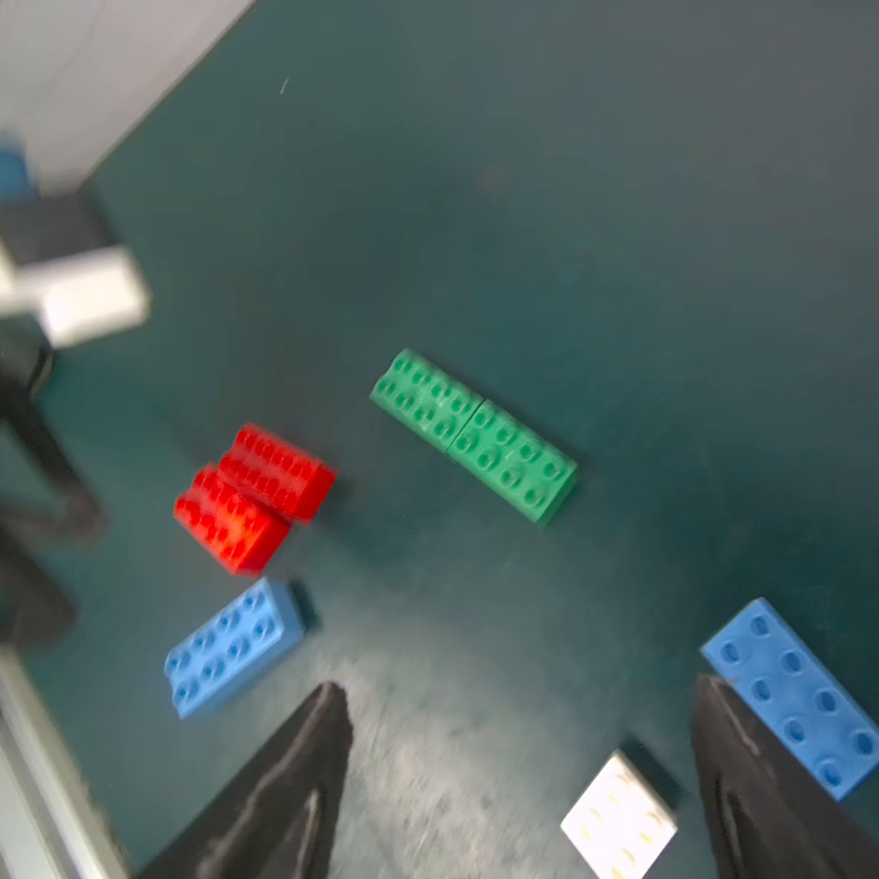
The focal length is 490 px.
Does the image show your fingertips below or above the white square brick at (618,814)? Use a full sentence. In the image, the fingertips are above the white square brick at (618,814).
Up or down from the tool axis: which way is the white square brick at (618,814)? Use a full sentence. In the end effector's frame, pointing straight at the white square brick at (618,814) requires the gripper to move down.
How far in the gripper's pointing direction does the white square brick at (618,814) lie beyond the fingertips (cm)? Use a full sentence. Ignoring sideways offset, the white square brick at (618,814) is ahead of the fingertips along the approach axis by 5.2 cm.
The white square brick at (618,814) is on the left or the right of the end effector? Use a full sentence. Aligning the TCP with the white square brick at (618,814) requires a shift to the right.
